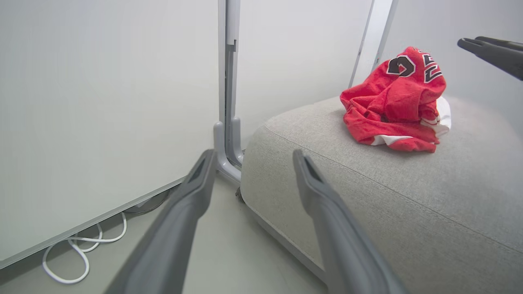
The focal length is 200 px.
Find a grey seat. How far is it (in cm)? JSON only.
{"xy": [408, 188], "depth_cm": 29.0}
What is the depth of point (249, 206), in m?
0.53
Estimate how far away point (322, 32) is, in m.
0.94
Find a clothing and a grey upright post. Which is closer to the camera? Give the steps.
Clothing: at (396, 102), depth ≈ 33.1 cm
Grey upright post: at (229, 82), depth ≈ 68.1 cm
Compare the depths: 33.1 < 68.1
Closer: clothing
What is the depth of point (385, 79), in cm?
39.6
